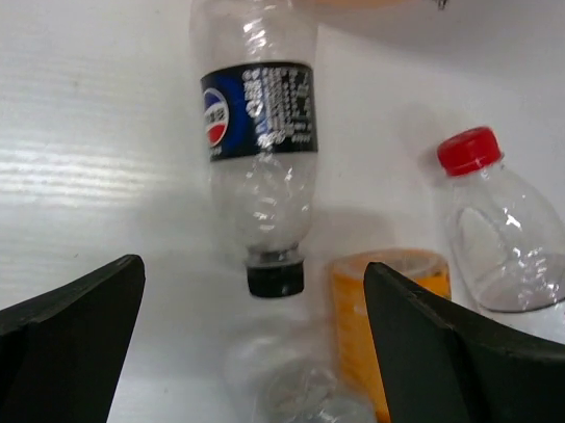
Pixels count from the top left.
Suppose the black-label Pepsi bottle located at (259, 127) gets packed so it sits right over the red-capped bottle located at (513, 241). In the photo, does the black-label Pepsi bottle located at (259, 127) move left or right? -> right
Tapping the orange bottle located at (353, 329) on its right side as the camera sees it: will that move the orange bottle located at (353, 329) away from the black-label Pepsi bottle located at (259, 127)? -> no
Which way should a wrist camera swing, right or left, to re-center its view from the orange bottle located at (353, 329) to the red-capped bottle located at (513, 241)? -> right
